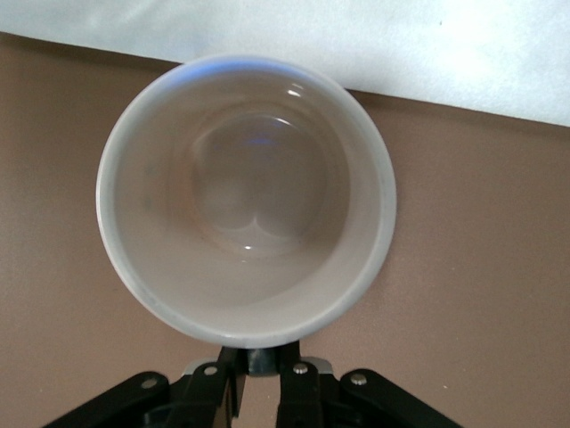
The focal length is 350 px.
1. The point at (223,248) and the point at (46,239): which is further from the camera?
The point at (46,239)
2. The point at (337,182) and the point at (130,347): which is further from the camera?
The point at (130,347)
3. How far does the camera sit from the point at (527,316)? A rough figure will do.
Approx. 190 millimetres
4. Quick one: depth of the point at (126,94)? A rough figure will do.
Approx. 201 millimetres
5. depth of the point at (450,259)
A rough figure will do.
Approx. 191 millimetres
6. I'd like to know the distance between the point at (450,259) and the point at (337,182). A rough figure will do.
Approx. 80 millimetres
7. Checking: how far is the point at (527,316) from the point at (126,94)? A rough figure will do.
Approx. 262 millimetres
